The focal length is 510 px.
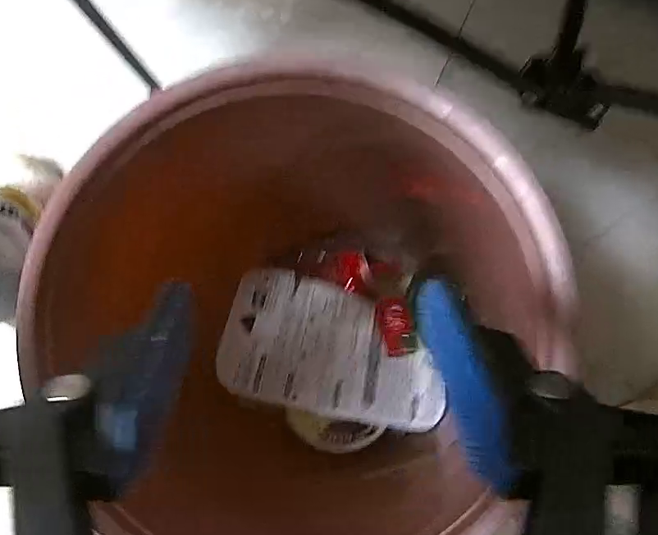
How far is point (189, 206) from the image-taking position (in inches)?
12.38

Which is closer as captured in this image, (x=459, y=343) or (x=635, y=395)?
(x=459, y=343)

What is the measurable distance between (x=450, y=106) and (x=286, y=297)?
0.212 m

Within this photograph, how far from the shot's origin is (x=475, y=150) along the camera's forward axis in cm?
21.4

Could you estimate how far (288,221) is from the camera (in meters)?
0.392

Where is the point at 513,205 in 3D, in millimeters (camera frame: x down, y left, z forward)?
(-25, -80, 210)

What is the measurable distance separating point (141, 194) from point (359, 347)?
0.191 m

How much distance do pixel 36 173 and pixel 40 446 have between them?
59.0 centimetres

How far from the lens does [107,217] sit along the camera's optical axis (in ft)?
0.842

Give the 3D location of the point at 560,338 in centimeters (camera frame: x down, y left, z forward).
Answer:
(3.2, -9.4, 19.1)

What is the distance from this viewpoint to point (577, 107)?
0.232 m

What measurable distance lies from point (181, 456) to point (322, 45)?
510 millimetres

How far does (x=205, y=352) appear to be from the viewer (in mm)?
377

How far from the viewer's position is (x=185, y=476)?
0.892ft

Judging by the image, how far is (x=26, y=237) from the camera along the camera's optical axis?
0.429 meters

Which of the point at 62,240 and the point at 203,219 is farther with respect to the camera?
the point at 203,219

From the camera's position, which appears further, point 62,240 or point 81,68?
point 81,68
